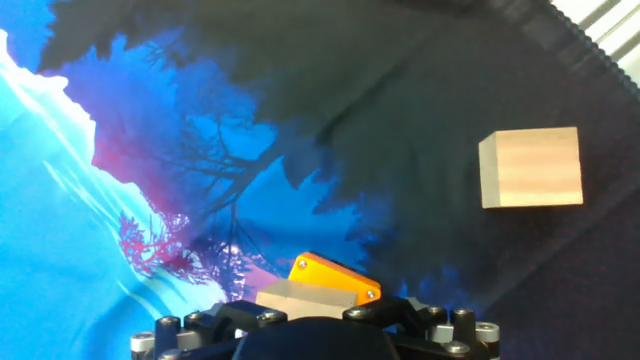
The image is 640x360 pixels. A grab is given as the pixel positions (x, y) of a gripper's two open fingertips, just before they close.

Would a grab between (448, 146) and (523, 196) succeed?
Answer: No

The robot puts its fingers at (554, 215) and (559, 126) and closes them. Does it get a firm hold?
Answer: Yes

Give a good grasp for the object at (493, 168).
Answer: [[522, 223], [533, 119]]

